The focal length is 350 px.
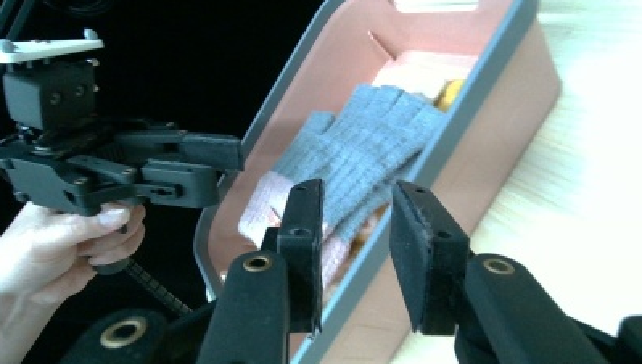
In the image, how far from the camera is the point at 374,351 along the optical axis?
210 millimetres

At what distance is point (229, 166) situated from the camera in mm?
240

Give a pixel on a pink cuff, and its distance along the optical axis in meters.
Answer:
[264,205], 0.253 meters

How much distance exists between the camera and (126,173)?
7.43 inches

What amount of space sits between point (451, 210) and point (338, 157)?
0.083 metres

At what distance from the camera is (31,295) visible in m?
0.231

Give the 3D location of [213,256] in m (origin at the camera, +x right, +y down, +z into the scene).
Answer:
(-0.096, 0.067, 0.313)

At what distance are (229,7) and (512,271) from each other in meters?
0.880

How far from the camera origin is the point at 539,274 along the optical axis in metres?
0.190

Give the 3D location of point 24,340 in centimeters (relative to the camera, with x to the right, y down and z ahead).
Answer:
(-20.8, 11.1, 24.5)

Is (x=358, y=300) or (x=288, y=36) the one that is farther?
(x=288, y=36)

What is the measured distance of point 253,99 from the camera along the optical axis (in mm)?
894

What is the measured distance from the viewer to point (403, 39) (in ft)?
1.039

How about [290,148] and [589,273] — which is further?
[290,148]

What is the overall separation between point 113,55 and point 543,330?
0.906 metres

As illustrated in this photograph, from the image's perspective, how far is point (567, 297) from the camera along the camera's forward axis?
0.177m

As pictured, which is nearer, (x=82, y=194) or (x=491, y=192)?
(x=82, y=194)

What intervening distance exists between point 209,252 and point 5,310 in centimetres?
13.8
